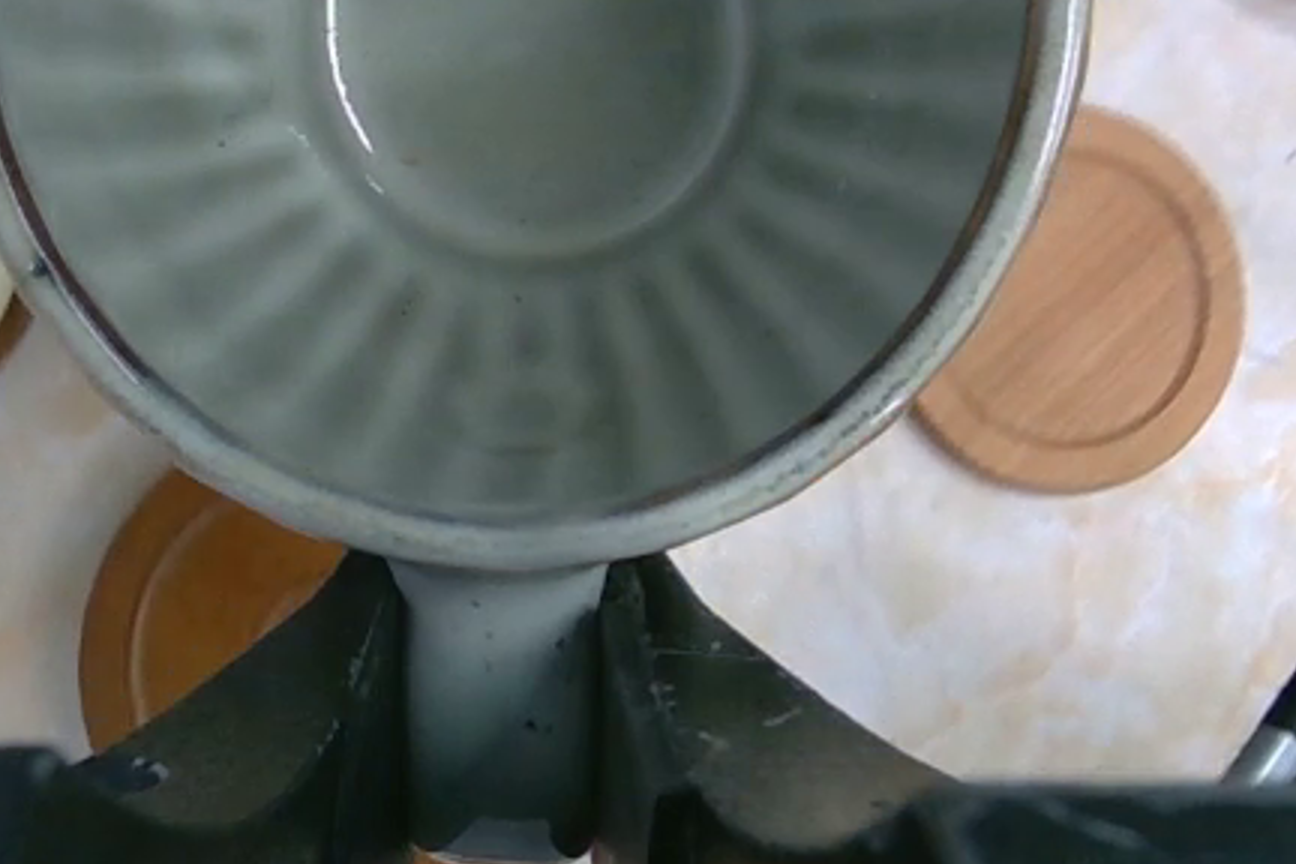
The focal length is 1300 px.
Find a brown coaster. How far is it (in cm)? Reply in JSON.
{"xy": [1072, 394], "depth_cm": 30.0}
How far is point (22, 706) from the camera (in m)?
0.277
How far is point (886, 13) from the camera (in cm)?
11.9
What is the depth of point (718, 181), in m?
0.133
